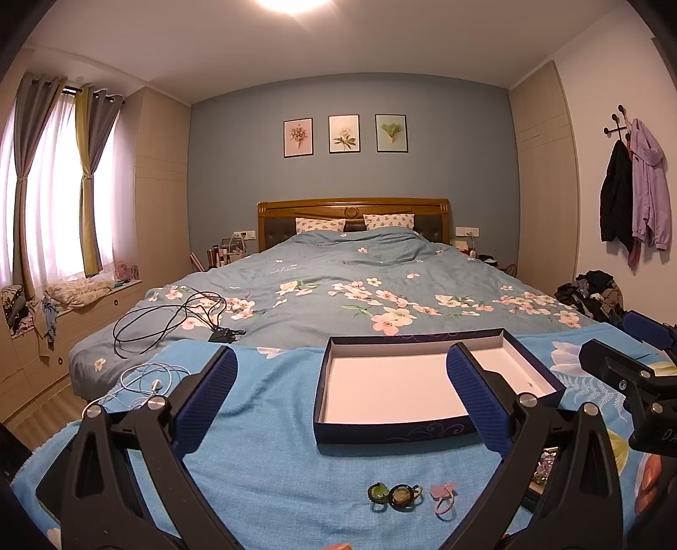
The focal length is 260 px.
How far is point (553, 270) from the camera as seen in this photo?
1.692 meters

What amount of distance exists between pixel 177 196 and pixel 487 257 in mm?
3280

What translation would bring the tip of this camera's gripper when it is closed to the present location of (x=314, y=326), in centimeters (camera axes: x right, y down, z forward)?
(-6.5, 9.2, 48.2)

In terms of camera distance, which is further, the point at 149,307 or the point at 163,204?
the point at 163,204

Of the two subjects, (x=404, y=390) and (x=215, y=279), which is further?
(x=215, y=279)

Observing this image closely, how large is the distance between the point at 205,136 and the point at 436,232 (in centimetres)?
263.7

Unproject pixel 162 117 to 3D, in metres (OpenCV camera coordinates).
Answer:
(-1.819, -1.585, 1.824)

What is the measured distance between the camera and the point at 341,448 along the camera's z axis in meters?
0.214

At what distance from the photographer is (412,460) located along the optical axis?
190 mm

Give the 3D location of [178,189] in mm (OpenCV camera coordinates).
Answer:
(-1766, -907, 2319)

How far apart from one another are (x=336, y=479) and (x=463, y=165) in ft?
8.591

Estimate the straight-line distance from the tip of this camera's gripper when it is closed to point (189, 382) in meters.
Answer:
0.077

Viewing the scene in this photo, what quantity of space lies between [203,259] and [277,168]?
129.7 centimetres

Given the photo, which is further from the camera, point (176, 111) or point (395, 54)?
point (176, 111)

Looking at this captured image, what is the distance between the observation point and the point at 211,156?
7.781 feet

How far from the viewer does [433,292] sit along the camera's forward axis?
996mm

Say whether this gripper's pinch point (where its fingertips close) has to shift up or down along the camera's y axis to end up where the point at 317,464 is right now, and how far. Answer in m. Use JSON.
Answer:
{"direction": "down", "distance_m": 0.142}

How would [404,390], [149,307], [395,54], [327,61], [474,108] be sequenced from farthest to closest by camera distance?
1. [474,108]
2. [327,61]
3. [395,54]
4. [149,307]
5. [404,390]

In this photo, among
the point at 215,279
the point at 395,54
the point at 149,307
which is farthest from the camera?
the point at 395,54

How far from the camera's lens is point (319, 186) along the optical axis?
2357 mm

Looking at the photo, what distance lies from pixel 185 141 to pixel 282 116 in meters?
1.172

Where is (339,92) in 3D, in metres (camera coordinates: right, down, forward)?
(-0.023, -1.782, 2.120)

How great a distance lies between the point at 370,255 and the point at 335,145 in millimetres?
1229

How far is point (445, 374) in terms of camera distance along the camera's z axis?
1.062ft

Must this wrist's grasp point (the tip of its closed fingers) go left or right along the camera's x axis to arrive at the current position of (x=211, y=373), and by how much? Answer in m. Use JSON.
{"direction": "left", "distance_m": 0.049}

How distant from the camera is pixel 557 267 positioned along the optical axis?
1.629 m

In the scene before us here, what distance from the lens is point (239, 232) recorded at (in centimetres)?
252.5
